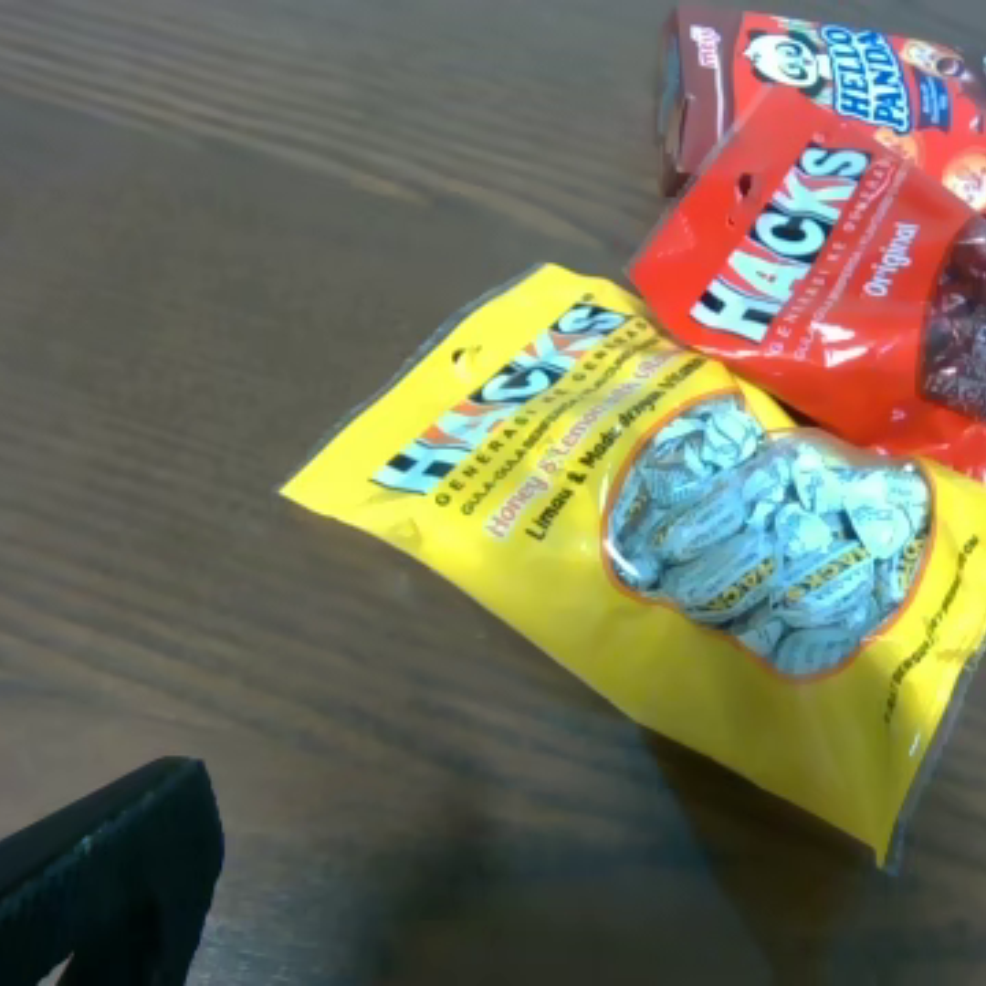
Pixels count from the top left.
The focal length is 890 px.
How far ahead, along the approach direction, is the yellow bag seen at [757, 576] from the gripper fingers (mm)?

91 mm

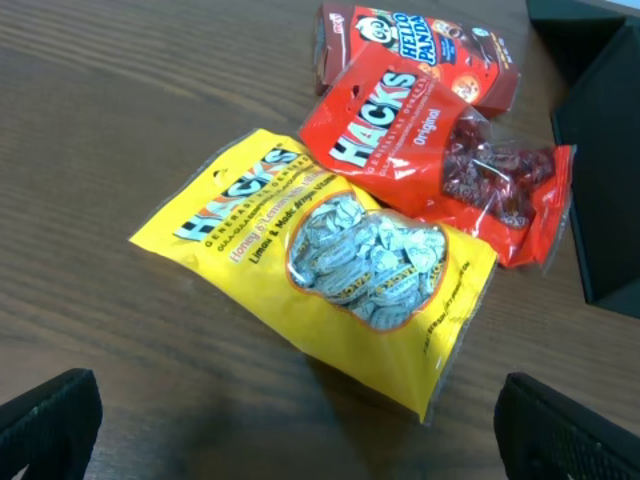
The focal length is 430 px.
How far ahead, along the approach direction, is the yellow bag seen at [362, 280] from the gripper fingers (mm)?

91 mm

